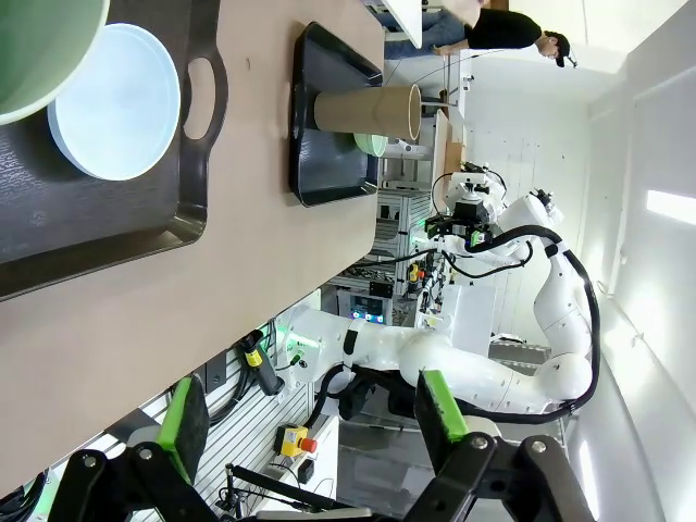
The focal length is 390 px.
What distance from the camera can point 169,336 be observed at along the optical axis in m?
0.39

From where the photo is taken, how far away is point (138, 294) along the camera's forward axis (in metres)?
0.34

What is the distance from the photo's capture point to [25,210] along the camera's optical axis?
0.709 ft

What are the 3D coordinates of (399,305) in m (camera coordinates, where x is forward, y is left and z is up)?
(2.976, -0.455, -0.268)

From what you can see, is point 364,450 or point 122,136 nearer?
point 122,136

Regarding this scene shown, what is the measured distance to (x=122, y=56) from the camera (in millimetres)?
216

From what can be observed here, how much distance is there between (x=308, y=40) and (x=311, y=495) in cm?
73.9

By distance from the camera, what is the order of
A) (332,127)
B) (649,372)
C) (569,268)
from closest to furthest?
(332,127), (569,268), (649,372)

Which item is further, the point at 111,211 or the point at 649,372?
the point at 649,372

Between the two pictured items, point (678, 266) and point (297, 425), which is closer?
point (297, 425)

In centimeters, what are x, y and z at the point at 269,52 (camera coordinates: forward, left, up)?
(46.7, 9.4, 29.0)

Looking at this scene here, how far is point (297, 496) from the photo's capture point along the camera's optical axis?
0.60 m

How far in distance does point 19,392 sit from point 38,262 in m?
0.10

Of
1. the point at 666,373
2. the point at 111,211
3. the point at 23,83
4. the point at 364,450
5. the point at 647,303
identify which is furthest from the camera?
the point at 364,450

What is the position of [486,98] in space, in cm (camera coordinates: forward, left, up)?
(473.7, -198.0, 231.3)

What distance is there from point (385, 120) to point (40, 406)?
55.2cm

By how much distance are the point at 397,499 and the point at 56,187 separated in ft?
12.72

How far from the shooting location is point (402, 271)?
2.44m

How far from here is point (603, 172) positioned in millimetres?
4037

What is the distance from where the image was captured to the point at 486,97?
4.73 m

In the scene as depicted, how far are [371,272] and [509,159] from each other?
11.269 ft

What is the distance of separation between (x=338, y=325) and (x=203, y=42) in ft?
2.33

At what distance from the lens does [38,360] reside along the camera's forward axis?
241mm
